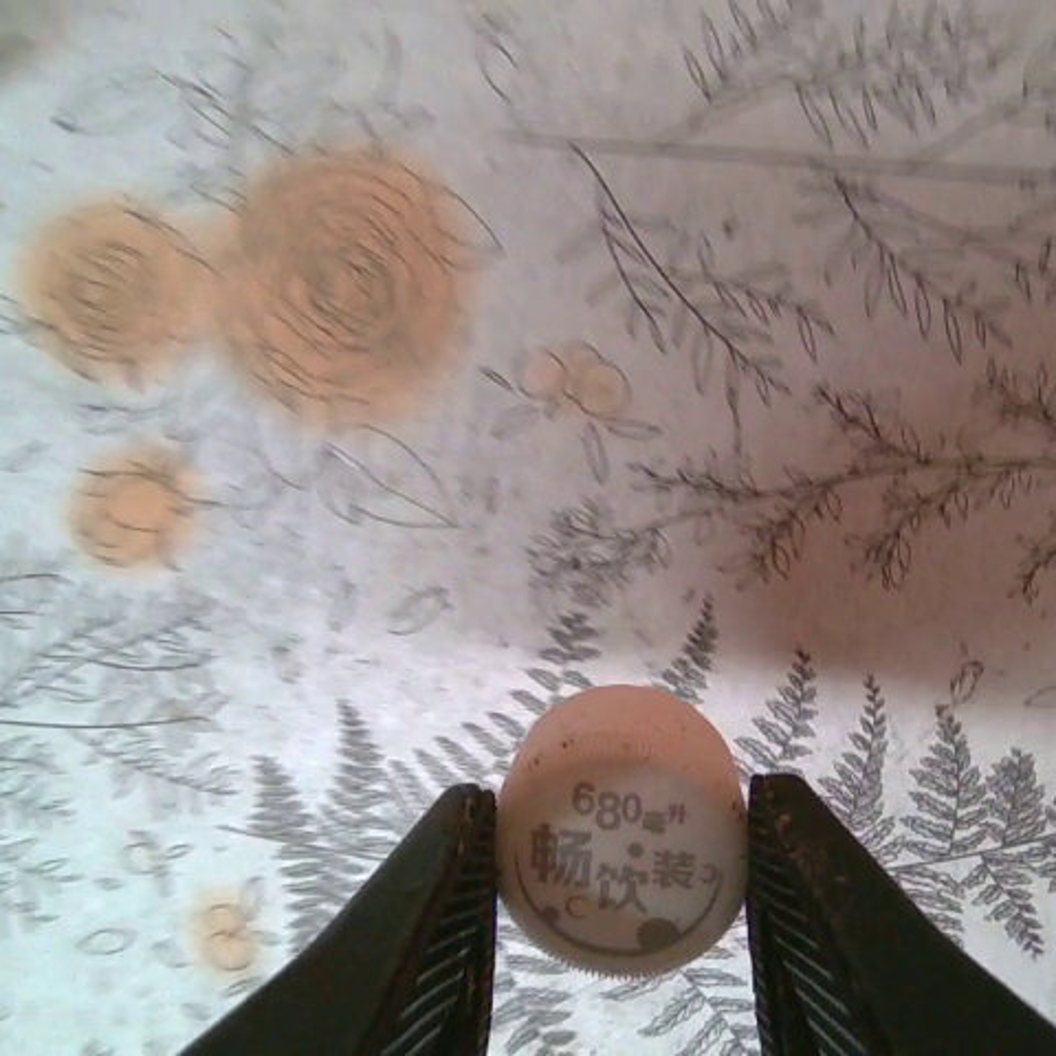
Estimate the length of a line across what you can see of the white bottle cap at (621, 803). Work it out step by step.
Real size ≈ 3.1 cm
Opposite edges: (621, 687), (621, 973)
Size in the image = 973 - 687 = 286 px
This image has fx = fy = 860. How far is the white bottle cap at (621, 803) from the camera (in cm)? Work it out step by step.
Distance = focal length * real size / size in the image = 860 * 3.1 / 286 = 9.3 cm
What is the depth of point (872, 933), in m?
0.060
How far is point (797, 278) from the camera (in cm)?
13.8
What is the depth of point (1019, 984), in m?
0.149
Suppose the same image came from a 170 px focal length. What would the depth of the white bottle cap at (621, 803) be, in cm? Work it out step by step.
Distance = focal length * real size / size in the image = 170 * 3.1 / 286 = 1.8 cm
